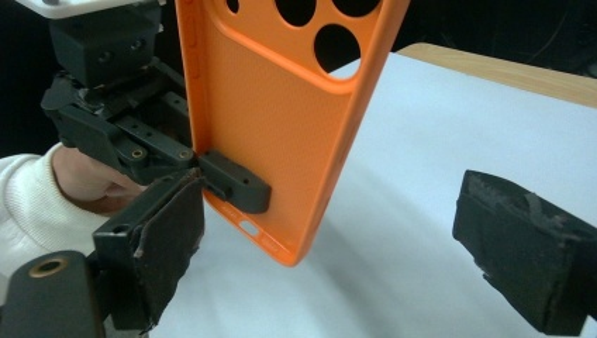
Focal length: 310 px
* **range to the case at <282, 127>:** 123 millimeters.
* **pixel <524, 88> z distance from camera:** 421 millimeters.
* **pixel <197, 19> camera range:** 117 millimeters.
* **pixel <455, 111> distance from lens:** 388 millimeters.
